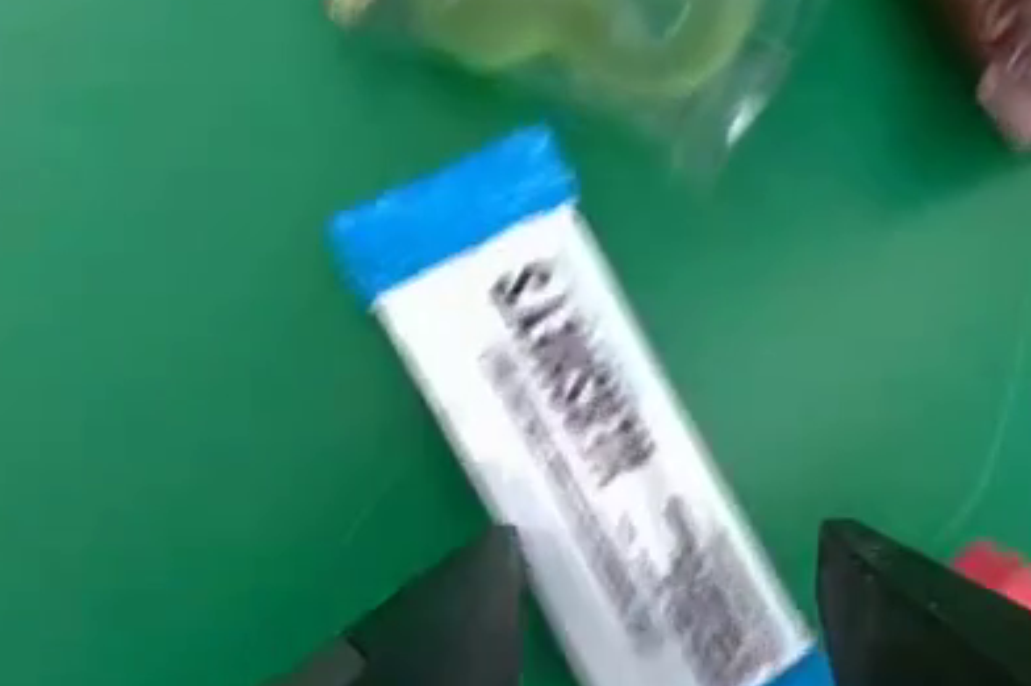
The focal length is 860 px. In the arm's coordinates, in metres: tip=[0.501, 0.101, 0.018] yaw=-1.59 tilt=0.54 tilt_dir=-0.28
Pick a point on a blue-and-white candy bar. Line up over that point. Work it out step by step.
Blue-and-white candy bar: at (587, 471)
Spot straight below the gripper: (655, 573)
Error right in the image ≈ -0.009 m
Error up in the image ≈ 0.013 m
Image right, in the arm's axes = (cos(yaw), sin(yaw)) = (cos(-1.59), sin(-1.59)) = (-0.019, -1.000)
Image up, in the arm's axes = (-sin(yaw), cos(yaw)) = (1.000, -0.019)
Move = error right × image right + error up × image up = -0.009 × (-0.019, -1.000) + 0.013 × (1.000, -0.019) = (0.013, 0.009) m
Target = tip + move = (0.501, 0.101) + (0.013, 0.009) = (0.514, 0.110) m
Distance to move = √(0.013² + 0.009²) = 0.016 m
Lined up already (within 0.02 m)? 0.016 < 0.02, so yes
